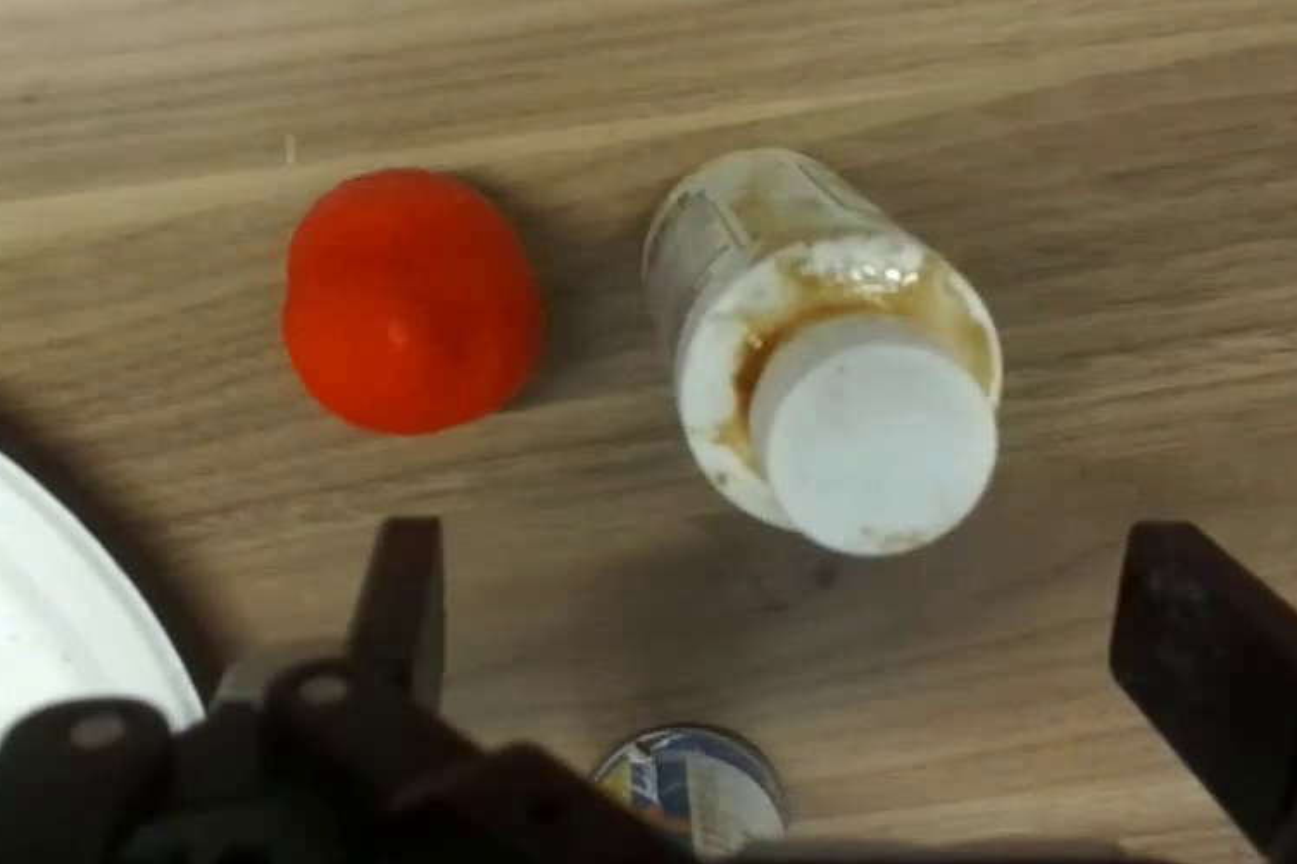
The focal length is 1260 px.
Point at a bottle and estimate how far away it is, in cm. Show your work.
Pixel: (820, 316)
Edge pixels: (714, 486), (912, 235)
Apparent size = sqrt((912 - 714)**2 + (486 - 235)**2) = 320 px
Actual size ~ 4.1 cm
Distance from the camera = focal length * actual size / apparent size = 1260 * 4.1 / 320 = 16.1 cm
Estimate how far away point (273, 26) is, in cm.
22.3
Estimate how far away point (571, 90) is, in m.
0.226
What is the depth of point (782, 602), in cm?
26.1
